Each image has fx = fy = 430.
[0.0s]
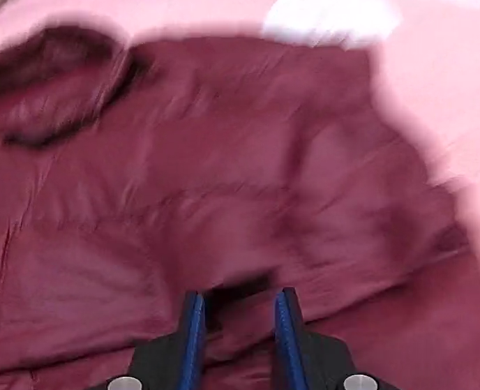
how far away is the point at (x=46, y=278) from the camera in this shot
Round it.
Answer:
7 inches
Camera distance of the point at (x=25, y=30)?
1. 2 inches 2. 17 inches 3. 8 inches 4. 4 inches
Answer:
2.
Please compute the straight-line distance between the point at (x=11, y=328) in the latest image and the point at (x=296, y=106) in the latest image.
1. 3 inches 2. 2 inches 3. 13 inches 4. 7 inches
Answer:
4.
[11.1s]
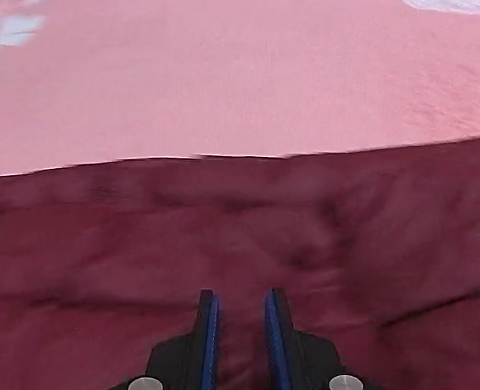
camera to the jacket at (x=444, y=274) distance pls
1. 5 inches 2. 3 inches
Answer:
1.
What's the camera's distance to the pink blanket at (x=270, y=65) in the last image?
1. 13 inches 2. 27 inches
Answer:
1.
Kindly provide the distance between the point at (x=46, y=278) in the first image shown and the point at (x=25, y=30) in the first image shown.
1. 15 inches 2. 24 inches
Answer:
1.
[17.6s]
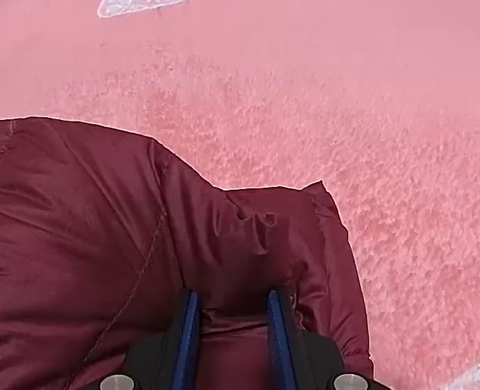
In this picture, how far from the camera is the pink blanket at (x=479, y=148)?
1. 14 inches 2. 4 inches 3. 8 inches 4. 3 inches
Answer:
3.
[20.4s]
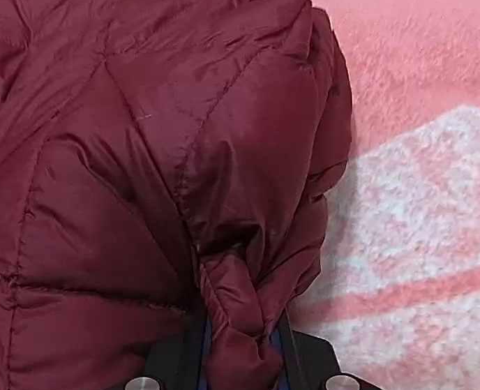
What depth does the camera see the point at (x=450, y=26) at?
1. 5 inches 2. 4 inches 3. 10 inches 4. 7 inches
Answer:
3.
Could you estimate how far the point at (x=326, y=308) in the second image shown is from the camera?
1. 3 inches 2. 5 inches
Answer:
2.
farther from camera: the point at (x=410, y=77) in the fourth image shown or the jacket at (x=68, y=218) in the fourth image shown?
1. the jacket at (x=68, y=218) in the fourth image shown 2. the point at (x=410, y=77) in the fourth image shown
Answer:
2.
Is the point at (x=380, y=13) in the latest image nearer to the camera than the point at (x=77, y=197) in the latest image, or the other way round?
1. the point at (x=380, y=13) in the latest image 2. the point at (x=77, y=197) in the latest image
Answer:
2.
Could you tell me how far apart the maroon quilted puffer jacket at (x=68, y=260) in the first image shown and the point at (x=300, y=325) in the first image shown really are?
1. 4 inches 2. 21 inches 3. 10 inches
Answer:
1.
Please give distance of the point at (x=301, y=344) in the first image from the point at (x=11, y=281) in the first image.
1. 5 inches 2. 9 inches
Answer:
1.
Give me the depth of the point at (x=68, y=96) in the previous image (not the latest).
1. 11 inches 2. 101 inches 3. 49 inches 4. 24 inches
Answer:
1.
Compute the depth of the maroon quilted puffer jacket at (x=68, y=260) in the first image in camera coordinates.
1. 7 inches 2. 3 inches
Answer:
1.
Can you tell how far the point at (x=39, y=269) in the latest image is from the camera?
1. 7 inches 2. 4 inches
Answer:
2.
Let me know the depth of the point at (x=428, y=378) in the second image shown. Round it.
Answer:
4 inches
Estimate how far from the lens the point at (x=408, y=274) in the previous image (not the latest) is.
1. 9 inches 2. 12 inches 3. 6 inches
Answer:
3.
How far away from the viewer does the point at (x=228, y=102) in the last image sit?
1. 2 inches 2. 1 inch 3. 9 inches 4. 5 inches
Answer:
4.
